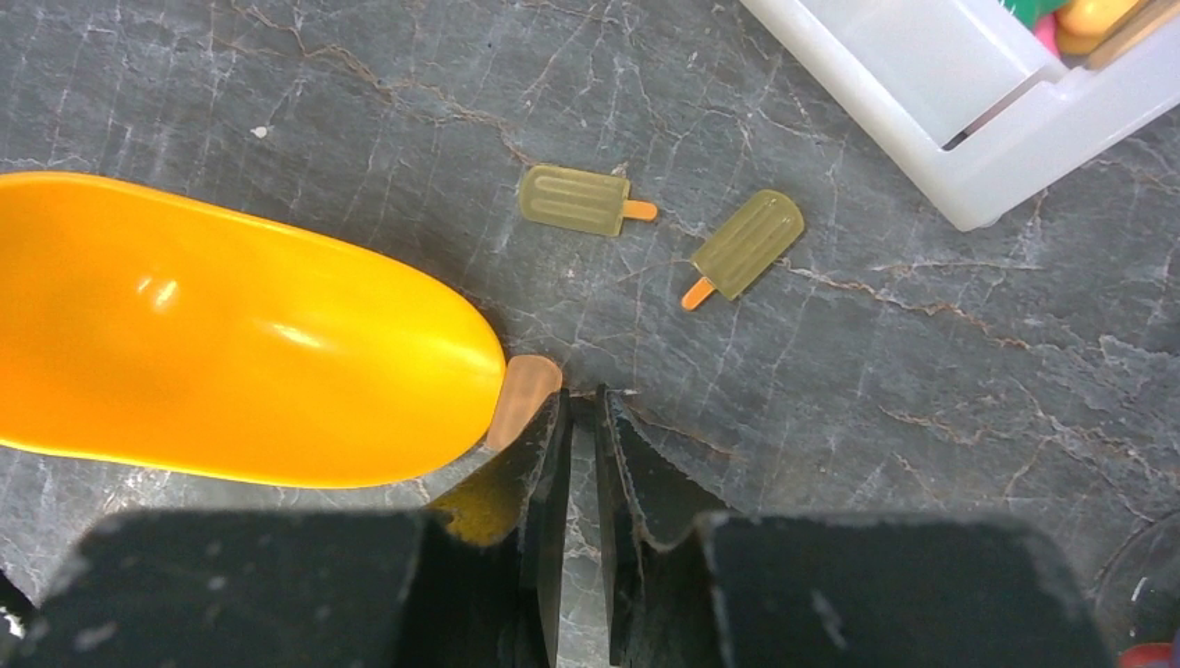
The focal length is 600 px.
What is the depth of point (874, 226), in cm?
14.3
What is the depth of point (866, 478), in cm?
14.2
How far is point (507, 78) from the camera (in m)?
0.160
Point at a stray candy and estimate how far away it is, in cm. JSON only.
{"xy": [575, 201], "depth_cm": 15.4}
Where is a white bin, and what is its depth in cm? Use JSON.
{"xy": [935, 68], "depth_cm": 10.6}
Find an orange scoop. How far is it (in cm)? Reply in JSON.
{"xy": [227, 348], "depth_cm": 14.4}
